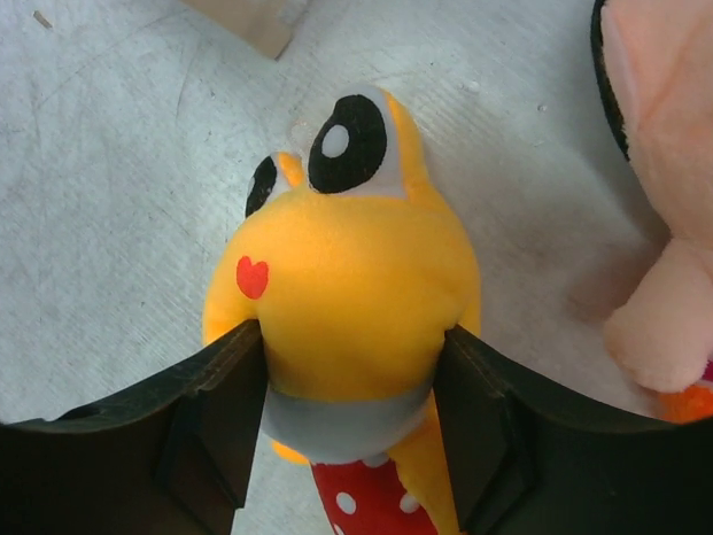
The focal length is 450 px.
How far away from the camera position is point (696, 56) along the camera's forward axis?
98 mm

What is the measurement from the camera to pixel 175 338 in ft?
0.736

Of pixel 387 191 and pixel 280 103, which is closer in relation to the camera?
pixel 387 191

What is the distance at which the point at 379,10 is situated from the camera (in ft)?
0.574

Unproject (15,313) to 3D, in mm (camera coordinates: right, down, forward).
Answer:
(-186, 25, 241)

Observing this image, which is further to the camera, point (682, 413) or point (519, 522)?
point (682, 413)

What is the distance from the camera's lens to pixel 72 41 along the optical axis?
202 mm

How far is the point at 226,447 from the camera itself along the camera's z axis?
0.103 metres

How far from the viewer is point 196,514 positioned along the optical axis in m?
0.084

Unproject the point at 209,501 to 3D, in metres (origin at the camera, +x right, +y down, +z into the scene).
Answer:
(-0.030, 0.047, 0.091)

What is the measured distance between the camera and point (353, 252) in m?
0.118

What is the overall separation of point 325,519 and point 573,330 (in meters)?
0.153

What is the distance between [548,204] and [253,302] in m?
0.121

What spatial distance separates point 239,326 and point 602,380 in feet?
0.495

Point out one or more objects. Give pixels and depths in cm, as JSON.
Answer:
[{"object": "red dotted dress", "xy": [371, 496], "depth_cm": 15.4}]

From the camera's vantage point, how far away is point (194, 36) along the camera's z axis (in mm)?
191

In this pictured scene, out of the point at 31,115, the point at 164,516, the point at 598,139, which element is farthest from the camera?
the point at 31,115

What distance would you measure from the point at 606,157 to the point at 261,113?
0.140m
